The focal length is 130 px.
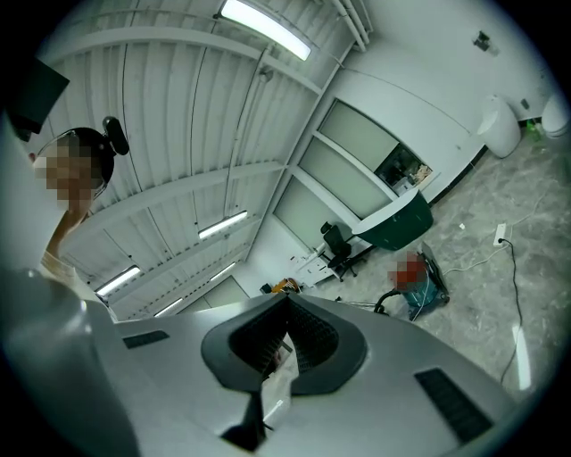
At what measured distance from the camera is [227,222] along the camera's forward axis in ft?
8.833

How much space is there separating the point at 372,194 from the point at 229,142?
265.9cm

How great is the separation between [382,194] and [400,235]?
968 millimetres

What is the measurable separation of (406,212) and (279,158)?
2665mm

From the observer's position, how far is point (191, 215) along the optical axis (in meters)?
2.179

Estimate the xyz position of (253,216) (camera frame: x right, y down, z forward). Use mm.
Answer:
(-999, -383, 4117)

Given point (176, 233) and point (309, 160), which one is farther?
point (309, 160)

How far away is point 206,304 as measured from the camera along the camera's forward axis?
489.3 cm

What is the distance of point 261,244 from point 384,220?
434.8cm

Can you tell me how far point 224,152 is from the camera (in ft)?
5.836

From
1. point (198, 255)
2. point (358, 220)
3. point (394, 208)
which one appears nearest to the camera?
point (394, 208)

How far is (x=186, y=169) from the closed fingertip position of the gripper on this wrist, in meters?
2.137

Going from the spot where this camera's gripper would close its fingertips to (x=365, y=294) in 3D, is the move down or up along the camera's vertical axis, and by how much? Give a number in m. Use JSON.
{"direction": "down", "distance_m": 0.874}

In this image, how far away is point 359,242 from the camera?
9.104 feet

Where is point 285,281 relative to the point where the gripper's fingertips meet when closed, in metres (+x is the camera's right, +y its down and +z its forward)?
(-0.029, 1.949, 4.814)

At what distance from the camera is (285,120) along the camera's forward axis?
2.067m

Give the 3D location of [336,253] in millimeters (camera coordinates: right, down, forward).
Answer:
(1161, 575, 2955)

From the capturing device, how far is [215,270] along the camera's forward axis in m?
4.624

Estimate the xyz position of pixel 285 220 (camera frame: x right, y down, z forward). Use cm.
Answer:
(-0.2, -27.0, 414.0)

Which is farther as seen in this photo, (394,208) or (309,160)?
(309,160)

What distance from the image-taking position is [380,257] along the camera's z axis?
207.4 cm

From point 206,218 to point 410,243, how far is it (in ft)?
11.935

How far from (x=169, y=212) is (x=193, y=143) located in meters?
1.150

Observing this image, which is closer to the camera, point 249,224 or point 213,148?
point 213,148

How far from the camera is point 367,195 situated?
95.53 inches

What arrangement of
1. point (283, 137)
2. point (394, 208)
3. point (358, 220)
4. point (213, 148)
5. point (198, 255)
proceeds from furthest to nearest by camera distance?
point (198, 255) > point (358, 220) > point (283, 137) > point (394, 208) > point (213, 148)

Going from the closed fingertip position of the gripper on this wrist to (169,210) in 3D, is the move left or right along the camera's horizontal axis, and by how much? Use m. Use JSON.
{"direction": "left", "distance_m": 1.814}
